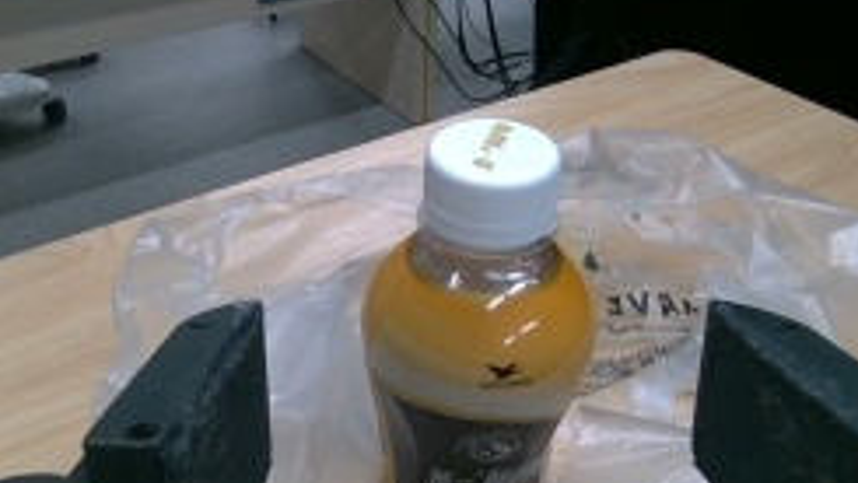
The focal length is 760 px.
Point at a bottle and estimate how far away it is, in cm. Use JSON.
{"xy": [478, 306], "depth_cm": 16.9}
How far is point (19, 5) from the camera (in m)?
1.20
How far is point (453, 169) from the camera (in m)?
0.16
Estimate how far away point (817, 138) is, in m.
0.52
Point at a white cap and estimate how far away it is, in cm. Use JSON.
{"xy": [492, 166], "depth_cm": 15.9}
